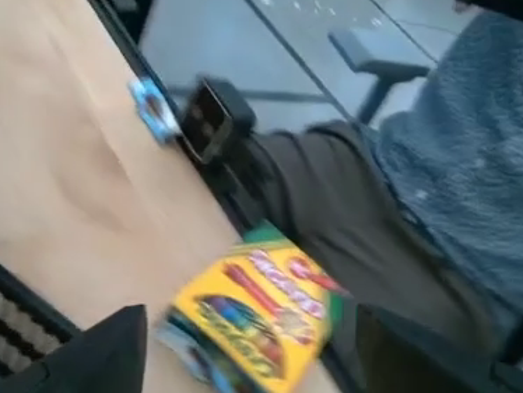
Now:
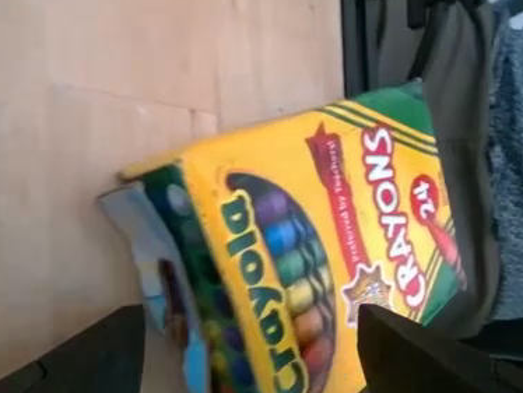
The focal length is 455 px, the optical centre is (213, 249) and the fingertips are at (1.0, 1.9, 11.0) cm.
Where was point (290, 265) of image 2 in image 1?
[240, 322]
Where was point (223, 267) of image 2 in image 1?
[210, 334]
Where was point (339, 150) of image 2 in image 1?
[240, 268]
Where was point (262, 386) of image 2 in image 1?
[251, 374]
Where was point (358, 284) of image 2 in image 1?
[280, 318]
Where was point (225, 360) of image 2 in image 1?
[234, 375]
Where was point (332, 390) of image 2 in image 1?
[290, 366]
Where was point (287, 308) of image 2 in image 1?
[248, 339]
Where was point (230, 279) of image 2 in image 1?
[215, 337]
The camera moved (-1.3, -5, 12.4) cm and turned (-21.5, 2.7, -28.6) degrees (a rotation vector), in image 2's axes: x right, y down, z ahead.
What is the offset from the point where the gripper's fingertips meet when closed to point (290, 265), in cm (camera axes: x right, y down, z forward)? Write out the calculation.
In image 1: (240, 322)
Lens distortion: small
Without the rotation = (240, 322) rotated by (21.5, -2.7, 28.6) degrees = (223, 155)
Disparity in y = 155 - 265 = -110 px
Pixels from centre = 155 - 249 = -94 px
Depth = (focal length * move down - pixels from centre * move ahead) / disparity = (455 * (-5) - (-94) * 12.4) / (-110) = (-2275 - (-1165.6)) / (-110) = -1109.4 / (-110) = 10.1 cm
Right of the camera = (x - centre x) * depth / focal length = (290 - 213) * 10.1 / 455 = 1.7 cm
Down from the camera = (y - centre y) * depth / focal length = (265 - 249) * 10.1 / 455 = 0.4 cm
From the fingertips = (right, down, depth) - fingertips = (1.7, 0.4, 10.1) - (1.0, 1.9, 11.0) = (0.7, -1.5, -0.9) cm
Between the fingers? maybe
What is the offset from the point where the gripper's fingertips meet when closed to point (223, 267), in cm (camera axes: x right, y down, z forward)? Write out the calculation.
In image 1: (210, 334)
Lens distortion: small
Without the rotation = (210, 334) rotated by (21.5, -2.7, 28.6) degrees = (191, 151)
Disparity in y = 151 - 267 = -116 px
Pixels from centre = 151 - 249 = -98 px
Depth = (focal length * move down - pixels from centre * move ahead) / disparity = (455 * (-5) - (-98) * 12.4) / (-116) = (-2275 - (-1215.2)) / (-116) = -1059.8 / (-116) = 9.1 cm
Right of the camera = (x - centre x) * depth / focal length = (223 - 213) * 9.1 / 455 = 0.2 cm
Down from the camera = (y - centre y) * depth / focal length = (267 - 249) * 9.1 / 455 = 0.4 cm
From the fingertips = (right, down, depth) - fingertips = (0.2, 0.4, 9.1) - (1.0, 1.9, 11.0) = (-0.8, -1.5, -1.9) cm
Between the fingers? no
